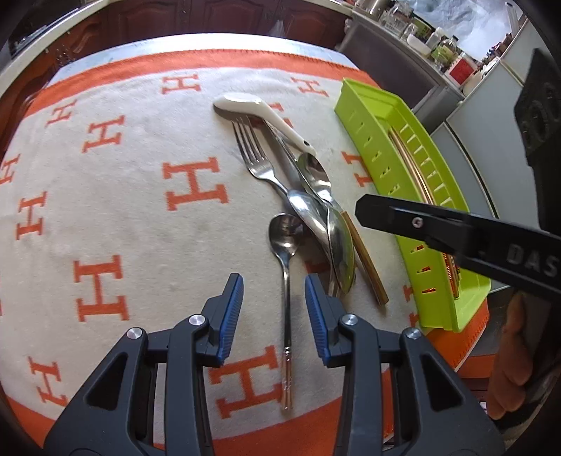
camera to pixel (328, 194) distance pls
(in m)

Approximately 0.179m.

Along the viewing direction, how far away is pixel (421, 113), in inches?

It's 21.6in away.

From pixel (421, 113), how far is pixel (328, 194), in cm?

I get 68.4cm.

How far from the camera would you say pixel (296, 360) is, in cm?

It's roughly 12.4cm from the lens.

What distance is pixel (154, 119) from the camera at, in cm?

Depth: 17.2cm.

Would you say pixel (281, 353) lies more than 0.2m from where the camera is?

No.

